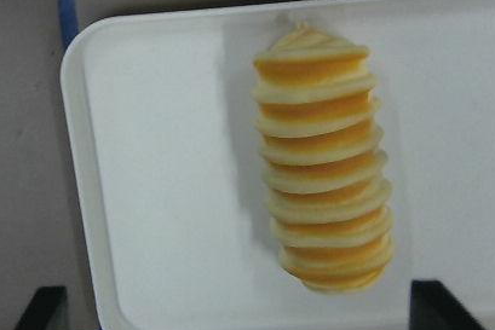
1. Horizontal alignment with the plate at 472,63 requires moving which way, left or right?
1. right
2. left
1
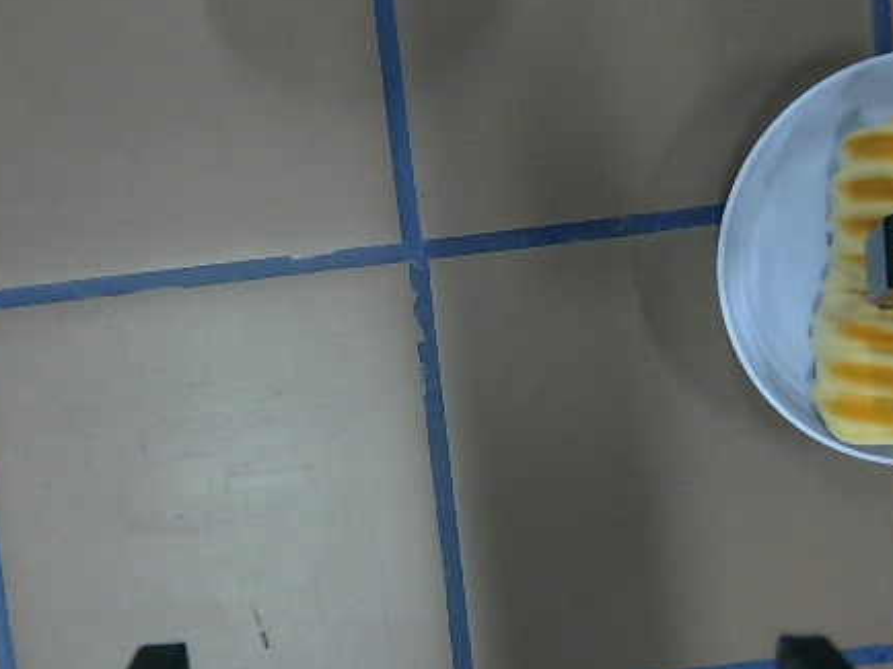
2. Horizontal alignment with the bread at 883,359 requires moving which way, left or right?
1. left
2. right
2
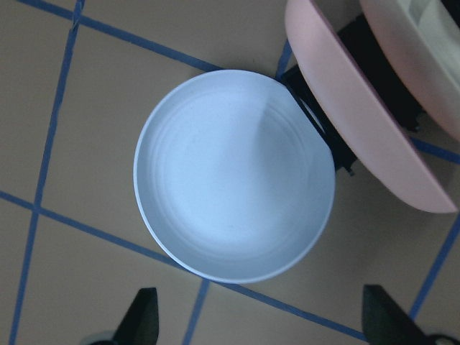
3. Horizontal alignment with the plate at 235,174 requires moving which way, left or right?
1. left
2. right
1
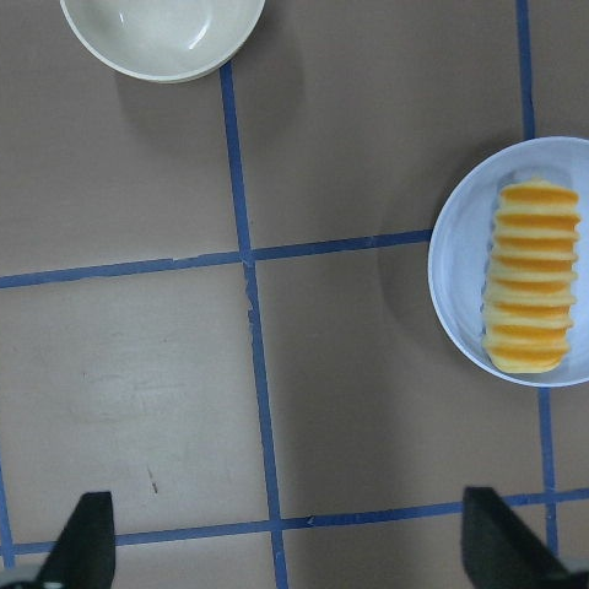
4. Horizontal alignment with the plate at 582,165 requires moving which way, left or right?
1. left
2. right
2
